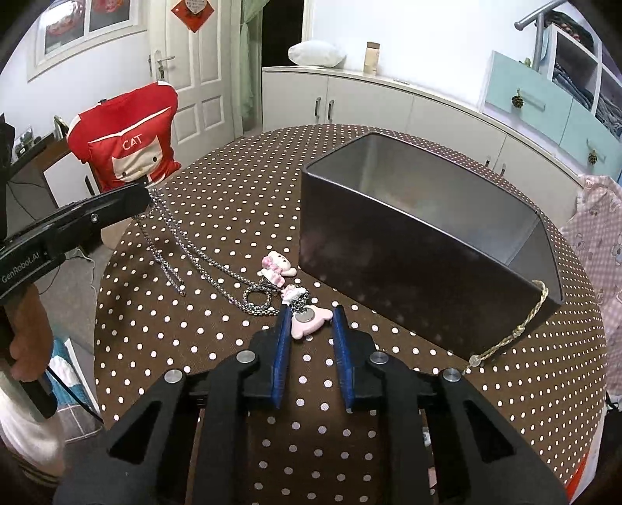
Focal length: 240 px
The depth of the spot at pixel column 348, row 306 is 0.135 metres.
The depth of the spot at pixel column 244, row 304 is 0.130 metres.
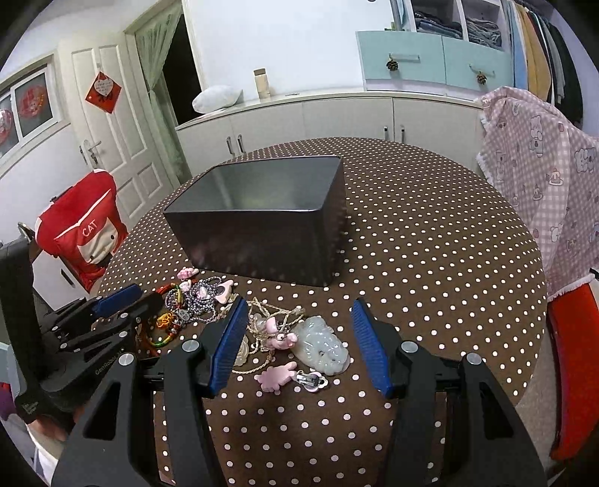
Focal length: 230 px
The depth of the spot at pixel column 380, row 149 is 0.370 metres.
The depth of the spot at pixel column 373, row 118 is 0.798 metres.
